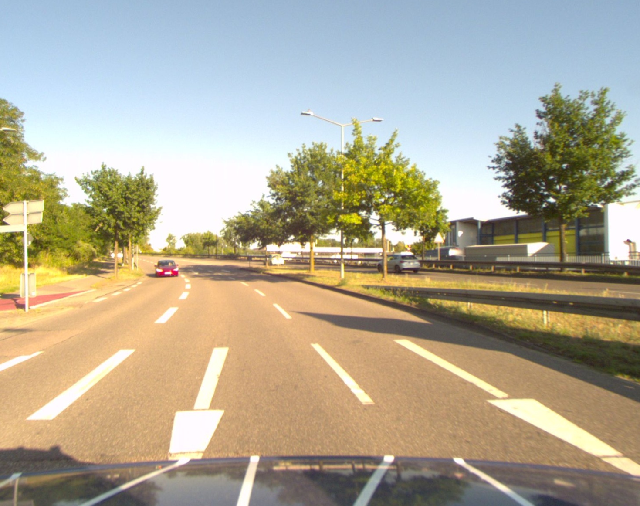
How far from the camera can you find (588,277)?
836 inches

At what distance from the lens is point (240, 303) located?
14086 millimetres

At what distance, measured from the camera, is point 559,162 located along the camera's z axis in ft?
76.6

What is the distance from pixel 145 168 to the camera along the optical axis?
2578 cm

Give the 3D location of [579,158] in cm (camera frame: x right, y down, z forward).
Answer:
(1231, -458, 2187)

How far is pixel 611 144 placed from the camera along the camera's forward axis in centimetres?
2260

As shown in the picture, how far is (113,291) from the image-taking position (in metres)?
19.6

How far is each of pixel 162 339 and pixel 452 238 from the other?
157ft

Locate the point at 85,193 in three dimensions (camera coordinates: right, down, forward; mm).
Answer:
(-15896, -4011, 24555)

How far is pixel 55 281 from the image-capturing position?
944 inches

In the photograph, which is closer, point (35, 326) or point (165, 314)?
point (35, 326)

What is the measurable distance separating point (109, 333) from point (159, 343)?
1.83m

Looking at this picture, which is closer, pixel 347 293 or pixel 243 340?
pixel 243 340

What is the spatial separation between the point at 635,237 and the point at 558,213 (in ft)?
62.9

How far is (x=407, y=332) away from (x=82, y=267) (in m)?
39.8

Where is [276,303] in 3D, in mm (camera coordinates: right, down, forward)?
(-1654, 1800, 13993)

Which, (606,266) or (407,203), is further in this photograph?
(606,266)

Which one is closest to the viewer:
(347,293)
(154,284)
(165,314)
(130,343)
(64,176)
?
(130,343)

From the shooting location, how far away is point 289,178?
31.7 m

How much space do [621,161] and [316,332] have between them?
21257 millimetres

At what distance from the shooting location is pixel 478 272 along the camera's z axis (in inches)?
1115

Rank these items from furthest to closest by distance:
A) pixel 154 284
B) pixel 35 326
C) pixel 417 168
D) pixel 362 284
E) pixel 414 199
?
pixel 154 284
pixel 417 168
pixel 362 284
pixel 414 199
pixel 35 326

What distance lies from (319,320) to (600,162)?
58.5 ft
